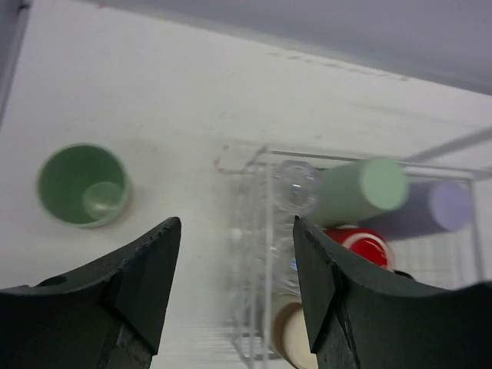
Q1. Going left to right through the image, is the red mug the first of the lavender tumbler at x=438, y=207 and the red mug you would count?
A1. yes

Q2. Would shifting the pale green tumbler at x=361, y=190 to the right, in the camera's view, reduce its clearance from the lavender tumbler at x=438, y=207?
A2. yes

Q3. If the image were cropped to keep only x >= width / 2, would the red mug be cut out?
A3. no

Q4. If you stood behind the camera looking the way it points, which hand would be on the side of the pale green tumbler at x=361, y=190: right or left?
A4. right

